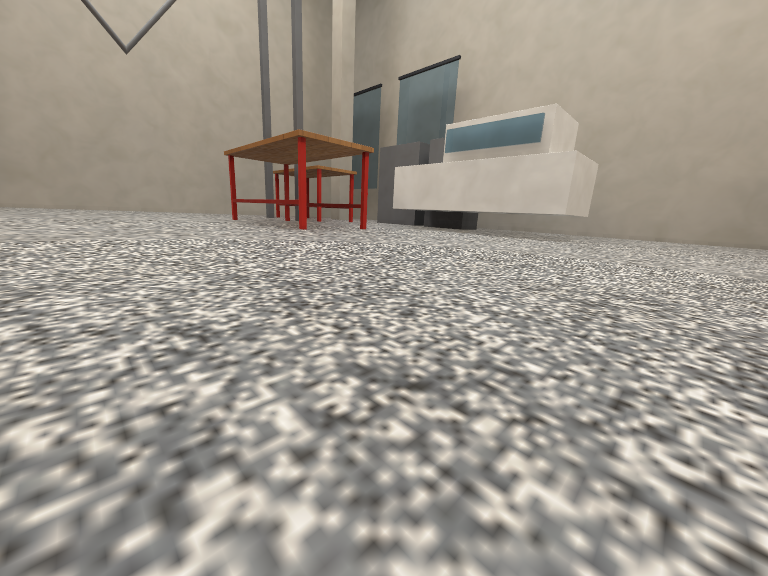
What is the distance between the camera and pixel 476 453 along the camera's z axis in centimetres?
24.6

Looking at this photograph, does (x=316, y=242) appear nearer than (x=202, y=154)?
Yes

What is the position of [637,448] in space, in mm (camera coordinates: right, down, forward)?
(217, 137, 260)

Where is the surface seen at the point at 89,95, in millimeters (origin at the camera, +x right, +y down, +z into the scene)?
(-4397, -2874, 4547)

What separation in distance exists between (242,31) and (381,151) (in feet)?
11.783

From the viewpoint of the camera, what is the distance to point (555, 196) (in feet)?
9.329

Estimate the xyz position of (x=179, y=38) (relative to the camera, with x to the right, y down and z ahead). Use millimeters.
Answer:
(-3446, -4204, 5131)

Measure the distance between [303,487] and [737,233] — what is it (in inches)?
204.03

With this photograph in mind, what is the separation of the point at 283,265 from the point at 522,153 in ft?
9.686

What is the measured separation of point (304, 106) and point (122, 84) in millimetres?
3246

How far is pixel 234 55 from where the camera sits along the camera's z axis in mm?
5732

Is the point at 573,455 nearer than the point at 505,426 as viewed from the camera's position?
Yes

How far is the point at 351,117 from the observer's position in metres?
6.004

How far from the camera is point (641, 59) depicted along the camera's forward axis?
376.5 cm

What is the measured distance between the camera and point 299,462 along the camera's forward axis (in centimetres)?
22.8

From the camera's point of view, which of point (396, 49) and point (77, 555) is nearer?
point (77, 555)

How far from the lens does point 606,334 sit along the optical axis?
52.5 centimetres

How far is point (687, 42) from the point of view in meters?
3.478

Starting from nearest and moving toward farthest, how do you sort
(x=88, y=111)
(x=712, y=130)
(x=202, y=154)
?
(x=712, y=130) → (x=88, y=111) → (x=202, y=154)

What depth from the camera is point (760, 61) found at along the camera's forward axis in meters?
3.141

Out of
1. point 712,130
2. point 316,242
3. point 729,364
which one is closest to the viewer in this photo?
point 729,364

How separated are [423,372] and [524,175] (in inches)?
126.11

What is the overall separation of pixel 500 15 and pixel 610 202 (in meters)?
3.462
